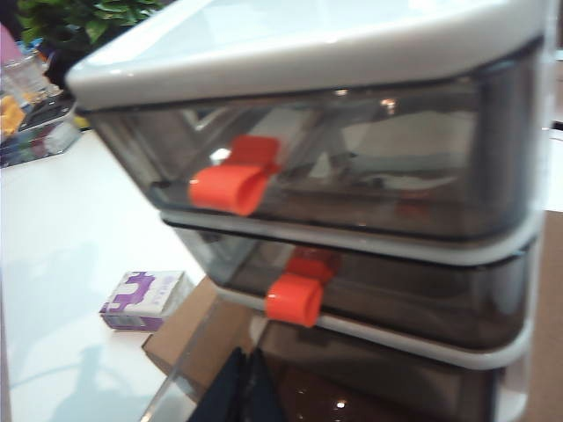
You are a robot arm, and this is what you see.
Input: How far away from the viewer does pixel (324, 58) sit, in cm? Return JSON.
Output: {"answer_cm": 7.8}
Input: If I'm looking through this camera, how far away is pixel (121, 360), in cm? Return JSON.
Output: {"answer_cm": 36.2}
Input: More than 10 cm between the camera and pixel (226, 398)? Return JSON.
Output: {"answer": false}
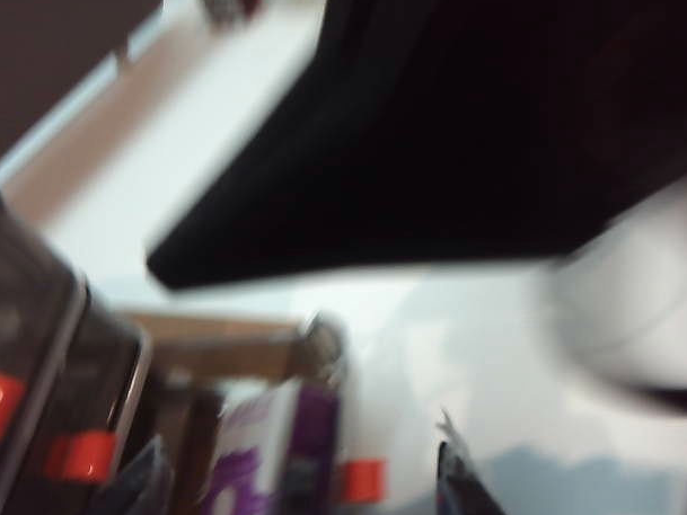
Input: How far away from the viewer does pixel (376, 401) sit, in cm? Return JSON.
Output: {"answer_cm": 33.3}
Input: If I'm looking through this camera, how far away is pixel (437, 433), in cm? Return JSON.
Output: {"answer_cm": 31.3}
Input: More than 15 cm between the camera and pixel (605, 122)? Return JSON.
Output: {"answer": false}
